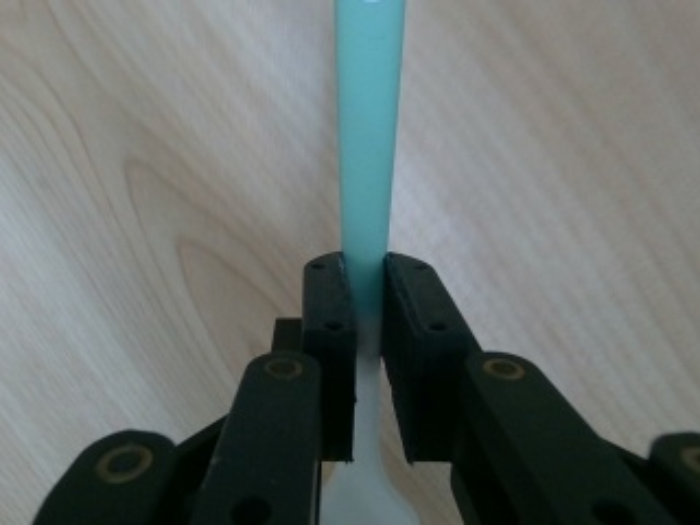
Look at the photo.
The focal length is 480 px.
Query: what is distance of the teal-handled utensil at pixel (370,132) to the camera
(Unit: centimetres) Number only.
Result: 8.2
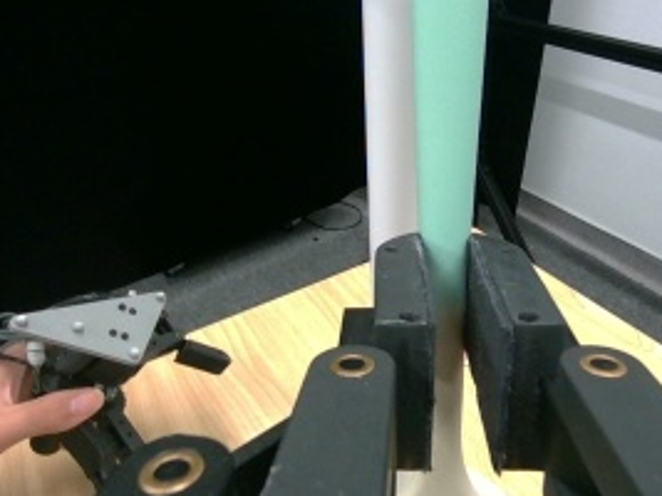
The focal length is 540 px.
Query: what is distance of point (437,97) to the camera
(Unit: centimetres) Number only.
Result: 8.2
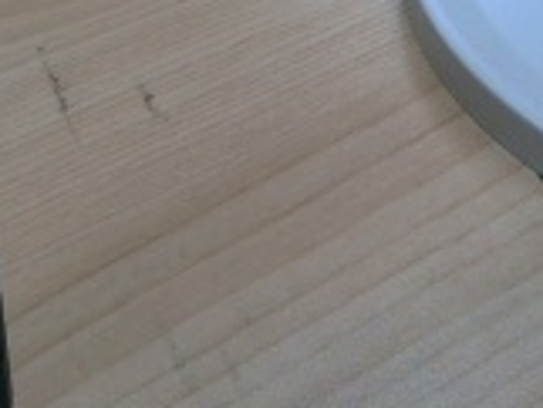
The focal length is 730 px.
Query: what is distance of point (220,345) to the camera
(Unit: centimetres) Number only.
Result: 15.0
